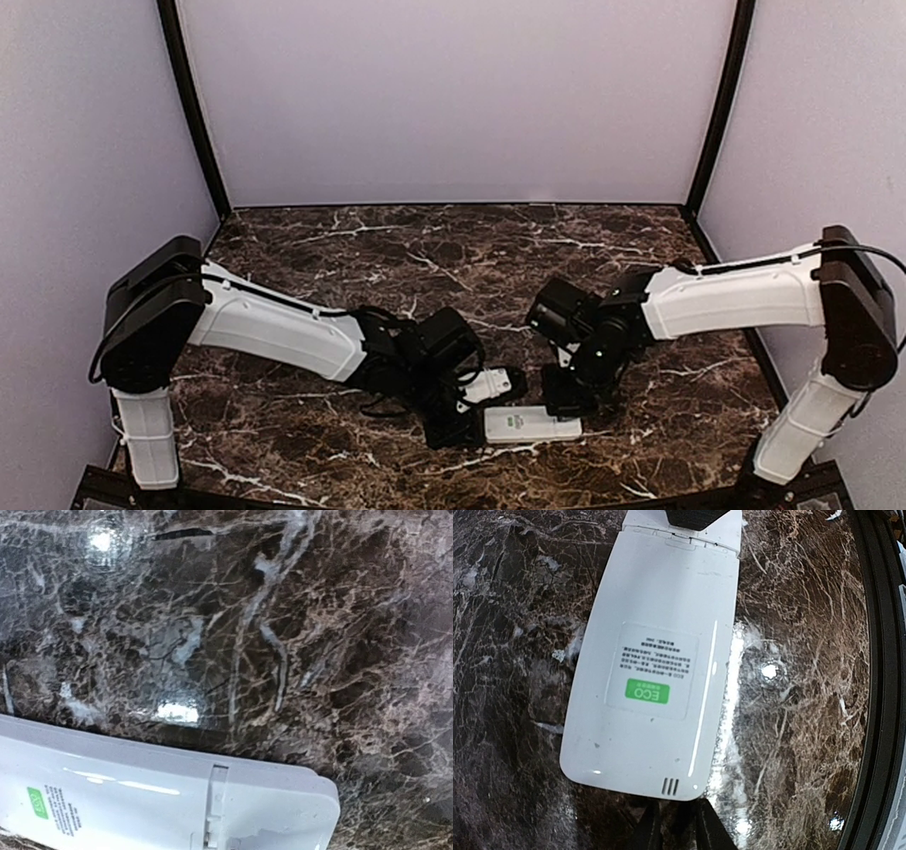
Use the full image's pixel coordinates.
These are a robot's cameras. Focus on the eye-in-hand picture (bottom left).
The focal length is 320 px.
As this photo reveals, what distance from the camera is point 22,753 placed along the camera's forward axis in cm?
9.5

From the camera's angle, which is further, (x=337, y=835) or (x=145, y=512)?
(x=337, y=835)

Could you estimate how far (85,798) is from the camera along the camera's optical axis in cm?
9.6

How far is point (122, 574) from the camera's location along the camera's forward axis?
9.0cm

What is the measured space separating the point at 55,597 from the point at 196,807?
0.081 metres

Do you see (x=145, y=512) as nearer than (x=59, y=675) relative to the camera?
Yes

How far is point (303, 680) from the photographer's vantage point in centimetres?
9.2

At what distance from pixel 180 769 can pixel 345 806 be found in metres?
0.061

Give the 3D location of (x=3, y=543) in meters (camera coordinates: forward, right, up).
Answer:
(0.090, -0.079, 0.050)

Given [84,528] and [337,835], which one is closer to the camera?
[84,528]

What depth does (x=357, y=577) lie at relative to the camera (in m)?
0.081

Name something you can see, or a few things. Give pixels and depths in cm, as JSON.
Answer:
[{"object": "remote control", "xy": [118, 813], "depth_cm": 9.6}, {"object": "back cover", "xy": [283, 816], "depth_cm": 9.0}]

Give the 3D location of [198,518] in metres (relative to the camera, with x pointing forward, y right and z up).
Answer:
(0.082, -0.007, 0.045)

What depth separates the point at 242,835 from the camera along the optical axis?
9.3 cm

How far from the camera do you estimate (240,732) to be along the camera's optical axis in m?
0.100

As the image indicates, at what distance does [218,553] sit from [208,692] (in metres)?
0.041

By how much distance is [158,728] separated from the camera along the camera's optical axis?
0.104m

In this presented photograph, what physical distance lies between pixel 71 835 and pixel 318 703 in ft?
0.333
